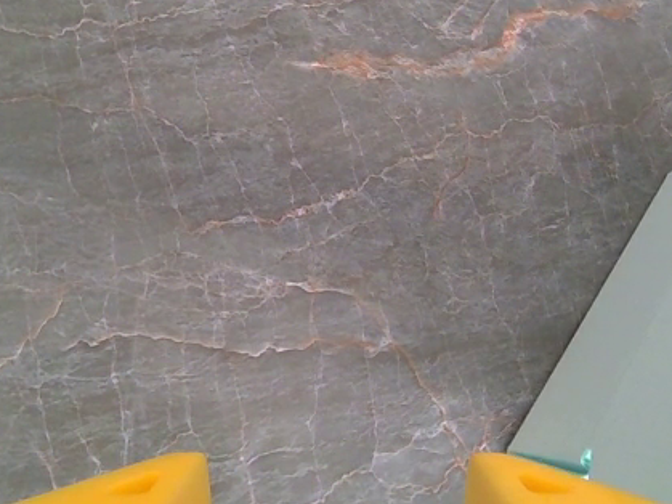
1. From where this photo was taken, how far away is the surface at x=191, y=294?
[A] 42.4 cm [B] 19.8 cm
B
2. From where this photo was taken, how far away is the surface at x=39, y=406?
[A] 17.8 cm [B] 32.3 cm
A
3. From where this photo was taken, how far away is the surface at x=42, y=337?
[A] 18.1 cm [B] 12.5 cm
A
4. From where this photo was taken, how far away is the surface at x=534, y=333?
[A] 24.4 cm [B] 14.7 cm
A
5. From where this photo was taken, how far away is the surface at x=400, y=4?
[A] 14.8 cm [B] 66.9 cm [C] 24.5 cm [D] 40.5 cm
C
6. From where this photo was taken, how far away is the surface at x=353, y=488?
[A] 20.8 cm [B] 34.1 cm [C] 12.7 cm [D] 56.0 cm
A
